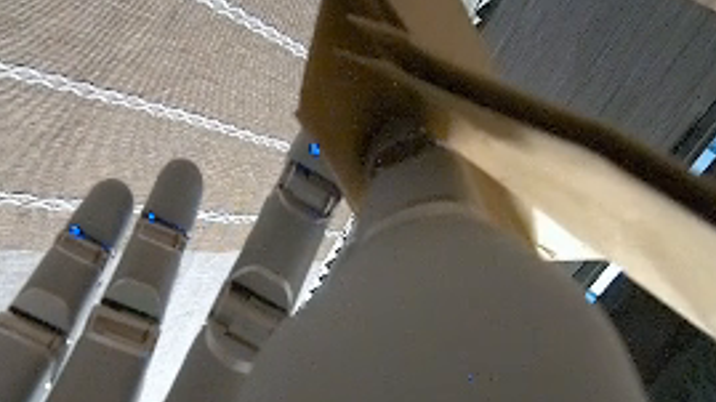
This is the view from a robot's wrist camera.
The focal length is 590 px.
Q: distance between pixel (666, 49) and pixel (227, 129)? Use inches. ~52.0 in
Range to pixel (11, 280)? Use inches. It's roughly 20.4 in from the lens.
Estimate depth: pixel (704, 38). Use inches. Depth: 63.5 in.
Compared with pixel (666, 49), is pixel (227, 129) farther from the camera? Nope
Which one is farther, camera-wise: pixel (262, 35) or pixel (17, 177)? Pixel (262, 35) lies farther out.
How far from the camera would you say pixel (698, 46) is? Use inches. I'd say 63.8 in.
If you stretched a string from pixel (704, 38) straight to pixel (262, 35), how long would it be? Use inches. They're about 52.2 in apart.
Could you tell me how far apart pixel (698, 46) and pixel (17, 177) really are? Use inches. It comes to 62.4 in.
